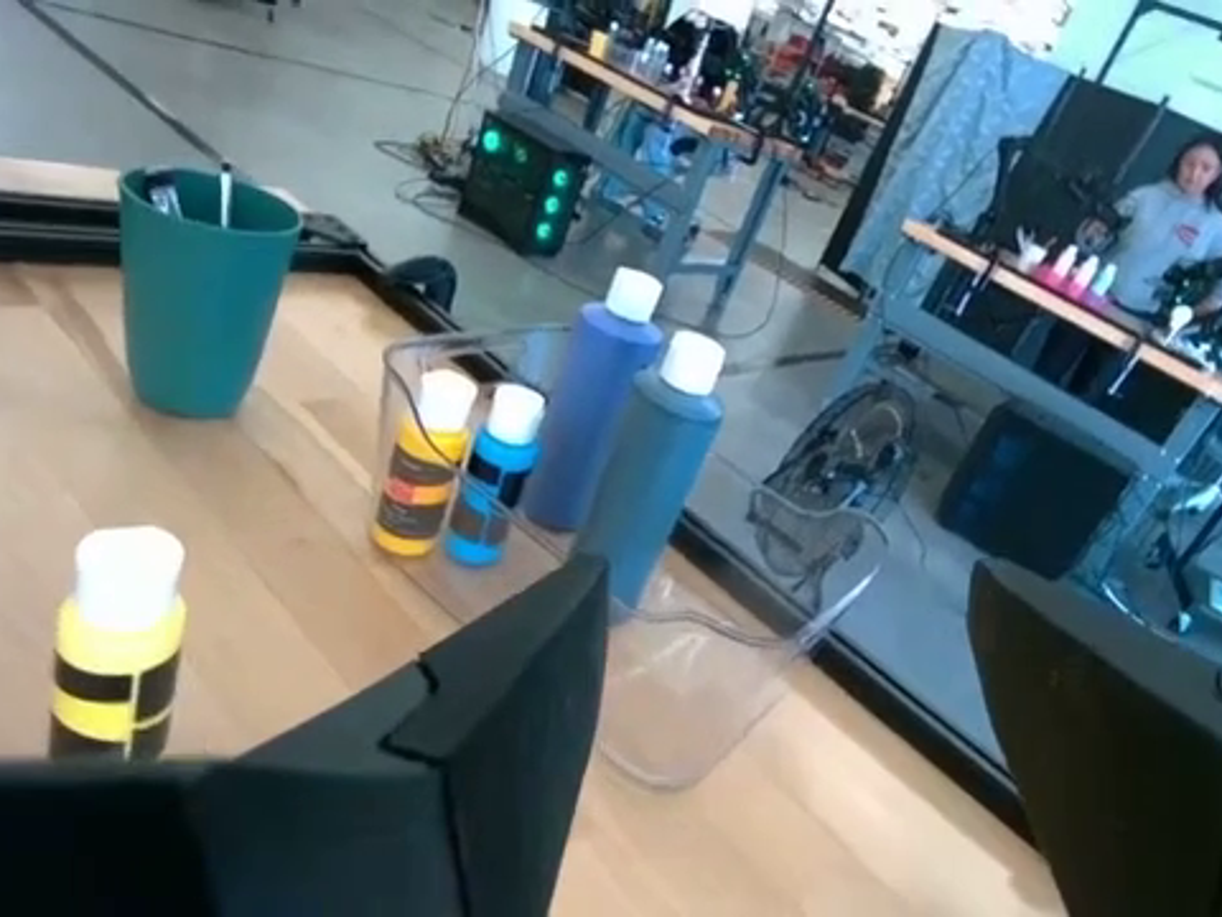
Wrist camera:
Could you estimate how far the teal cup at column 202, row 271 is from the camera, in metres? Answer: Approximately 0.427 m.
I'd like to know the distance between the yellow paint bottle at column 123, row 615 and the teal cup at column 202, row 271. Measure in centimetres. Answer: The distance is about 24.5 cm.
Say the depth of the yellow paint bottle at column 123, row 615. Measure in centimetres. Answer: 24.9 cm from the camera.
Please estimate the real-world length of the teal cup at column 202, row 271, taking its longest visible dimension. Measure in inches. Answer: I'd say 5.4 in.
